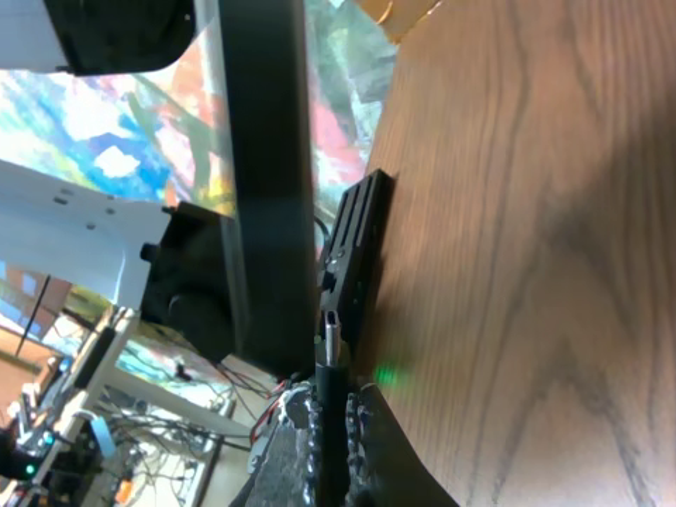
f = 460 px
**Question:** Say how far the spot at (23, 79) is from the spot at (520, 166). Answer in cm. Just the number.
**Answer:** 118.7

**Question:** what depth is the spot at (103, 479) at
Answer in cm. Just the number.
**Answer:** 312.1

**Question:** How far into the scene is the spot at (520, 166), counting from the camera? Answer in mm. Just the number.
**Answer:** 331

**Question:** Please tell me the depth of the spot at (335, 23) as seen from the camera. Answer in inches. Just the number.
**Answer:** 29.9

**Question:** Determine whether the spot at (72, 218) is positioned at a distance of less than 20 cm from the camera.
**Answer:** no

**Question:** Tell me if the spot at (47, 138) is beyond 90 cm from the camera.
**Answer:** yes

